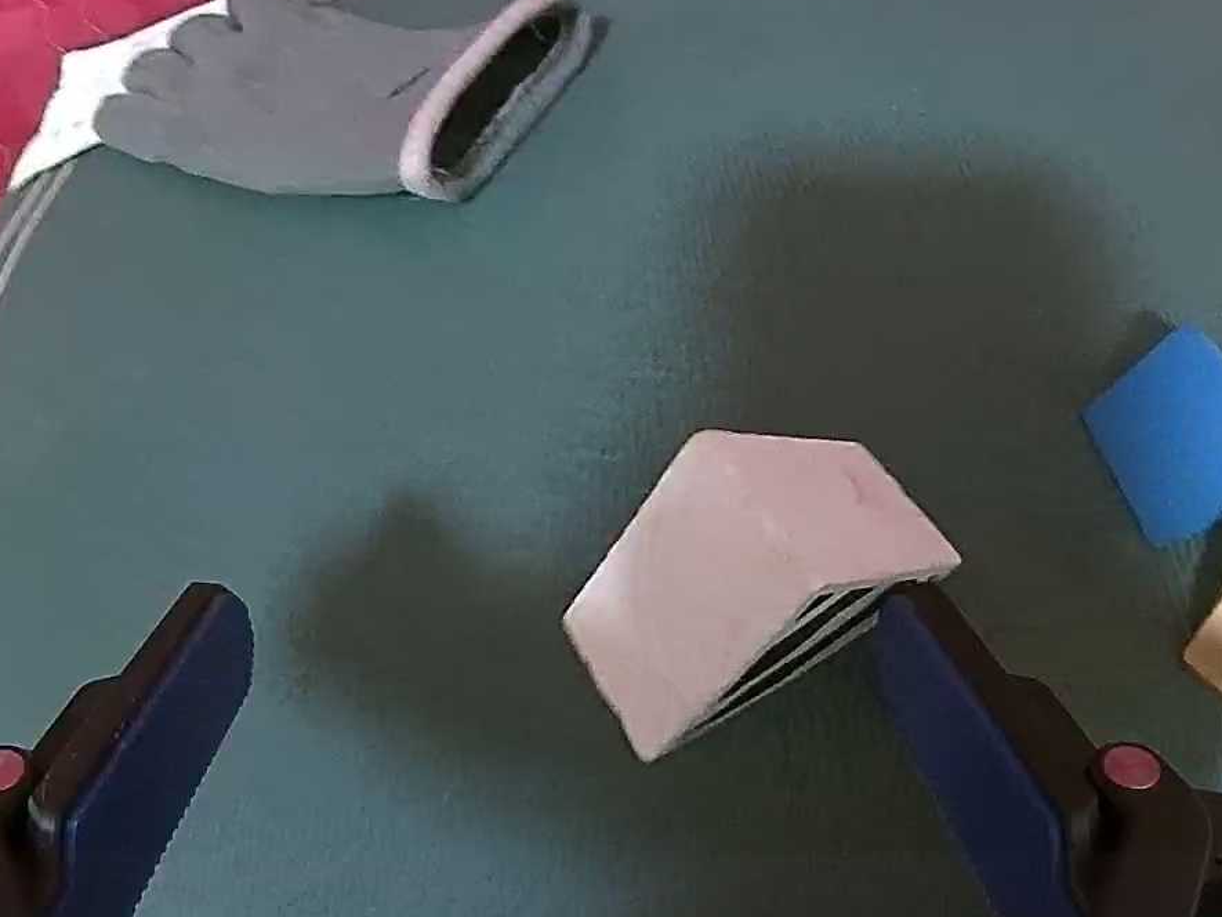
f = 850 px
From one end to the other, the white block at pixel 758,555 is roughly 5.5 centimeters.
From the camera's viewpoint, the closer of the blue block at pixel 1188,443 and the grey glove is the blue block.
